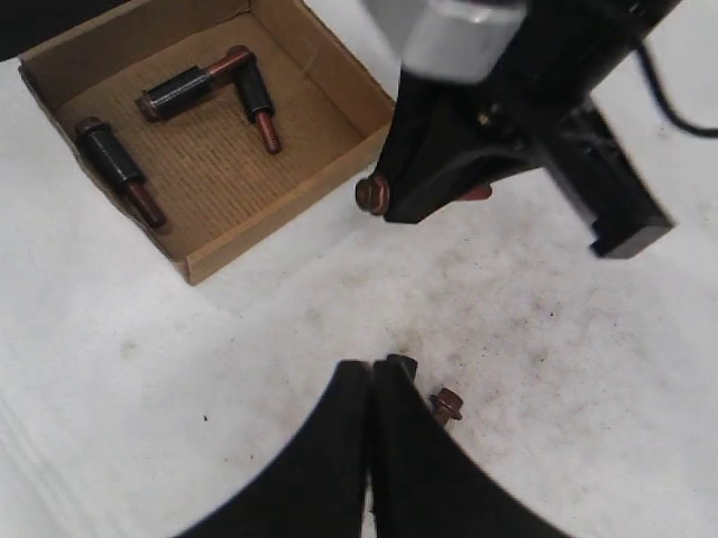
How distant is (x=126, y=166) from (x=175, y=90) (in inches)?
2.26

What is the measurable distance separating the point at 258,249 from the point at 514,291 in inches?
6.39

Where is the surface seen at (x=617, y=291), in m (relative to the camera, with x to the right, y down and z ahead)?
(0.170, 0.031, 0.368)

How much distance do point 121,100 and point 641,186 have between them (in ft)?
0.983

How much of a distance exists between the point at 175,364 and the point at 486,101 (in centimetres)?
20.8

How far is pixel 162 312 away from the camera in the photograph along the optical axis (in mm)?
304

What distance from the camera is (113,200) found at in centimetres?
28.9

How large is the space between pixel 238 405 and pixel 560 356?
0.194m

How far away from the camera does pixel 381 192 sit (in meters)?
0.243

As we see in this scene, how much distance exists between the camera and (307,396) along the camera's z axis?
11.93 inches

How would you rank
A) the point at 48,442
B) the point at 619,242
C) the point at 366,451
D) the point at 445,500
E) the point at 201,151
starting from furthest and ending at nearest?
the point at 201,151
the point at 48,442
the point at 619,242
the point at 366,451
the point at 445,500

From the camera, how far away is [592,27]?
169mm

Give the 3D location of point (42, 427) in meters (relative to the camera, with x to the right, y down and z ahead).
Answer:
(-0.154, 0.089, 0.272)

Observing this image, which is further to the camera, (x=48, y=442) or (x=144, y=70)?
(x=144, y=70)

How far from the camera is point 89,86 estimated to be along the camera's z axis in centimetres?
34.3

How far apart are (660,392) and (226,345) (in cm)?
26.5

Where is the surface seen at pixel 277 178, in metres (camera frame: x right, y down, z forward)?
(-0.052, -0.042, 0.348)

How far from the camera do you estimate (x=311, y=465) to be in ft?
0.250

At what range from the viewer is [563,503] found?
1.014 feet

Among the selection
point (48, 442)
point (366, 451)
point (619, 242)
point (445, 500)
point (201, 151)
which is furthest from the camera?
point (201, 151)

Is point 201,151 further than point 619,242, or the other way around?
point 201,151

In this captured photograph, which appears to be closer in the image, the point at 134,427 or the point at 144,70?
the point at 134,427

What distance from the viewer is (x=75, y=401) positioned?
0.916 ft
